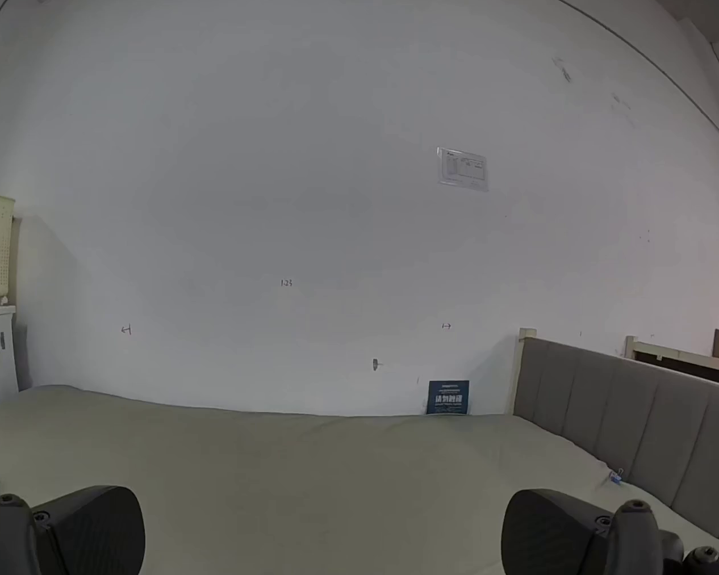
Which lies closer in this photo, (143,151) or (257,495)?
(257,495)

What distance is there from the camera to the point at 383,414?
114.8 centimetres

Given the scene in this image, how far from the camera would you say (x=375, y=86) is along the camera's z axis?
3.901ft

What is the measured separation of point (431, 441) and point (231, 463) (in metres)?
0.572

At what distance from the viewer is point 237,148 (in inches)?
43.45

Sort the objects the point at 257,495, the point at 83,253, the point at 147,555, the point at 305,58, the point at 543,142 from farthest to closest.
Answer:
the point at 543,142 > the point at 305,58 > the point at 83,253 > the point at 257,495 > the point at 147,555

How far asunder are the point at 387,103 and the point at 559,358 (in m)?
1.138

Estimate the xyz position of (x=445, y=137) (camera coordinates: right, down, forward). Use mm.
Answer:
(358, -623, 1226)

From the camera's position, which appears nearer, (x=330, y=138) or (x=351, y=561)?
(x=351, y=561)

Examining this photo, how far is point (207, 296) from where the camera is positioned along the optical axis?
1.070 meters

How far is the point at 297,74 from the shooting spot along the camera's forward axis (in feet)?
3.752

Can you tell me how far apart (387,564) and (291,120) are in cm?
135.6

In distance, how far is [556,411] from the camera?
0.872m

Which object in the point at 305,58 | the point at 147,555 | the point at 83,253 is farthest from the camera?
the point at 305,58

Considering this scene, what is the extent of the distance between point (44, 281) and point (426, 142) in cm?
172.8

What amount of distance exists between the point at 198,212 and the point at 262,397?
72.7 centimetres

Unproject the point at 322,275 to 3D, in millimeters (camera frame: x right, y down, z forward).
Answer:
(-130, -45, 1135)

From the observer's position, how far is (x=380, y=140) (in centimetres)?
118.5

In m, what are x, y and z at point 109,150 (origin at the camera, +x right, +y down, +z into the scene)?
(-1.023, -0.631, 1.023)

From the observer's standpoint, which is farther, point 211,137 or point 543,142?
point 543,142

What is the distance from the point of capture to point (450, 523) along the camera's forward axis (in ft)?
1.582

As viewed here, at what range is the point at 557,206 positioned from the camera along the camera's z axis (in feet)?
4.261

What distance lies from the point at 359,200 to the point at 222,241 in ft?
1.693
